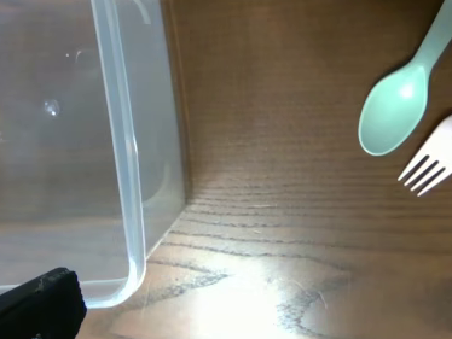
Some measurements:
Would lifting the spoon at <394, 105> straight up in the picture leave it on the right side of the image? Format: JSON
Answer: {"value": "yes"}
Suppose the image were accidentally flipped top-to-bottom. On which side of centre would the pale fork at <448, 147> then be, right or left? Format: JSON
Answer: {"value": "right"}
